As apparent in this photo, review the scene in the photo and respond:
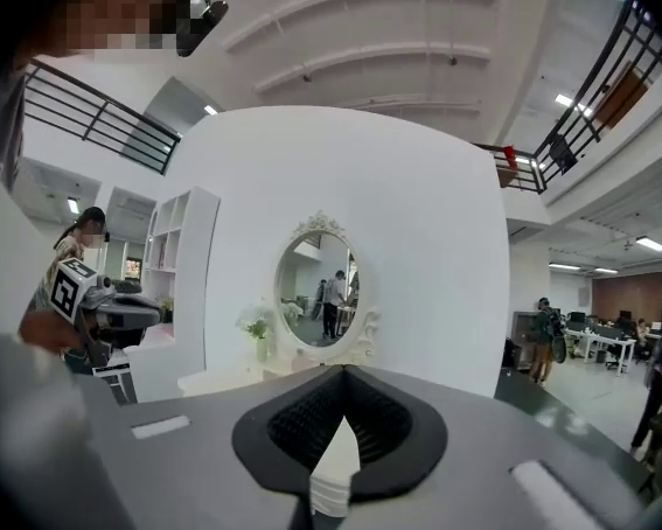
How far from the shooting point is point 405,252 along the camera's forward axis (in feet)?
2.466

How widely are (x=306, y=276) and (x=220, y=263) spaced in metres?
0.767

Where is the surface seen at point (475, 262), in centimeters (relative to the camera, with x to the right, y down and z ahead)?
(64.2, -2.2, 65.2)

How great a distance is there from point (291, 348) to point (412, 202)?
0.942 metres

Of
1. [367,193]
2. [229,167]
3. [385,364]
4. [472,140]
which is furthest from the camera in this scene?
[472,140]

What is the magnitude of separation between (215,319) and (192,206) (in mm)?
869

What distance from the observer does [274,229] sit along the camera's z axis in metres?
1.030

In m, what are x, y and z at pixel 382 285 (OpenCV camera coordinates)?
(0.226, 0.090, 0.760)

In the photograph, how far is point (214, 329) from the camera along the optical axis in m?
1.174

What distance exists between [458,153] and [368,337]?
106.6cm

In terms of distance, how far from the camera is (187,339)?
3.600 ft

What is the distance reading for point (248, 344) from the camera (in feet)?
3.368

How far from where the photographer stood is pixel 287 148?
1.118 m

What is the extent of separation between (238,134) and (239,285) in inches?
57.43

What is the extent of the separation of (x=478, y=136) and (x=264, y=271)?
6.033 metres

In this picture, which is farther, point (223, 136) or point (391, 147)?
point (223, 136)

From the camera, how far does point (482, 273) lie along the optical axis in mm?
634

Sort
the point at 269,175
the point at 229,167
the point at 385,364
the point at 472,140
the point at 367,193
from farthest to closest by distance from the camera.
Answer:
the point at 472,140, the point at 229,167, the point at 269,175, the point at 367,193, the point at 385,364

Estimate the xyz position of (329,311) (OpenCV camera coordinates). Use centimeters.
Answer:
(-0.7, 22.2, 84.0)

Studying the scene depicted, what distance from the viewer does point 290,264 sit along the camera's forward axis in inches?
37.85

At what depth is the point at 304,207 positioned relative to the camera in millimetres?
970

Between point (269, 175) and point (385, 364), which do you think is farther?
point (269, 175)

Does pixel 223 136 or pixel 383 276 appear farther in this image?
pixel 223 136
